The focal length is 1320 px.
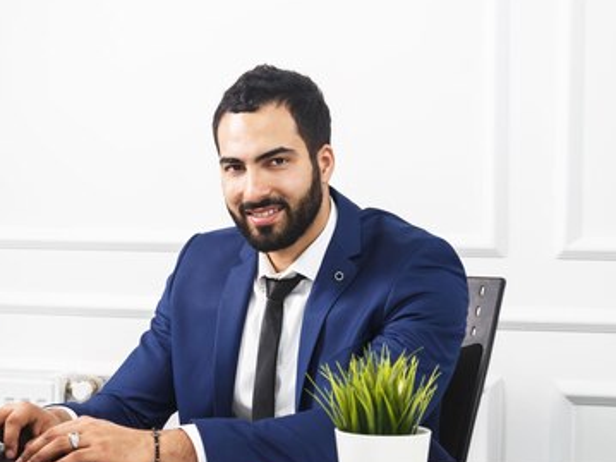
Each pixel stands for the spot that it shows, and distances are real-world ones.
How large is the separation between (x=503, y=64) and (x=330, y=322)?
134 centimetres

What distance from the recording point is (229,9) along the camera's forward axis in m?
3.64

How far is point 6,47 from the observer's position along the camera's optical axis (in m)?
3.76

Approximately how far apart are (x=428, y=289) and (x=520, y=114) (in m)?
1.24

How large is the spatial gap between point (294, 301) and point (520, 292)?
1.16 metres

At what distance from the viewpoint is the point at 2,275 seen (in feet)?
12.3

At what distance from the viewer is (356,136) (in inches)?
140

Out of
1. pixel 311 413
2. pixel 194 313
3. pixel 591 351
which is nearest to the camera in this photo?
pixel 311 413

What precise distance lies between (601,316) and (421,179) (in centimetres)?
58

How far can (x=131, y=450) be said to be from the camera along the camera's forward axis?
1962mm

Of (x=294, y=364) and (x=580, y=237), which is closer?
(x=294, y=364)

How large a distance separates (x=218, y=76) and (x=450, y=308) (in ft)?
4.84

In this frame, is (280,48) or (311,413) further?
(280,48)

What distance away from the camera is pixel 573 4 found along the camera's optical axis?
344 centimetres

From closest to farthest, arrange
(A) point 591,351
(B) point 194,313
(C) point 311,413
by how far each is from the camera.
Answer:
(C) point 311,413
(B) point 194,313
(A) point 591,351

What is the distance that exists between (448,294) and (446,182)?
115cm

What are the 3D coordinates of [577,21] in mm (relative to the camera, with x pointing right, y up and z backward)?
(696, 542, -3450)

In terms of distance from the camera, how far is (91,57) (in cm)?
371

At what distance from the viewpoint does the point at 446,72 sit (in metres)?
3.52

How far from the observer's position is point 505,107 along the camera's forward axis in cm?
348

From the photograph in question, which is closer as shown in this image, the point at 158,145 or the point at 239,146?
the point at 239,146

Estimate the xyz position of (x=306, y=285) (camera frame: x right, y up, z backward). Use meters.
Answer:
(0.00, -0.10, -2.49)

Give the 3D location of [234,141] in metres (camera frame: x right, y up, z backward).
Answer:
(-0.14, 0.17, -2.48)
